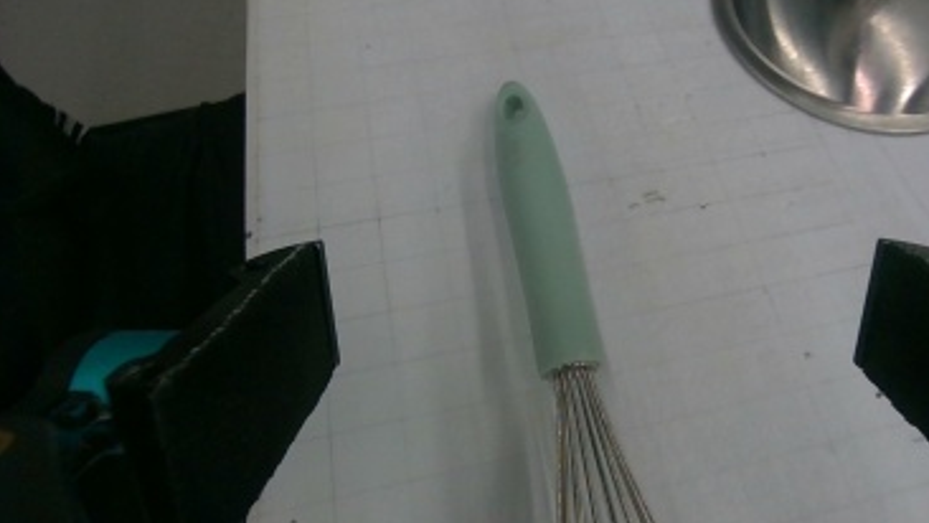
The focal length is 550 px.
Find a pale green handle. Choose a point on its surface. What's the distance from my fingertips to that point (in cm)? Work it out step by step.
Where the fingertips would meet: pixel (579, 270), depth ~ 11.2 cm
Pale green handle: pixel (536, 204), depth ~ 19.6 cm
Ahead = object depth - fingertip depth = 19.6 - 11.2 = 8.4 cm
Right of the fingertips ~ -0.8 cm
Down from the fingertips ~ -1.8 cm
Straight-line distance = sqrt(ahead**2 + right**2 + down**2) = sqrt(8.4**2 + (-0.8)**2 + (-1.8)**2) = 8.6 cm
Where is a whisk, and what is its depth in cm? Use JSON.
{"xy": [600, 509], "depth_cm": 17.6}
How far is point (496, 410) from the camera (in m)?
0.188
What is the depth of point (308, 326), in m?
0.081
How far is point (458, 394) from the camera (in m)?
0.190
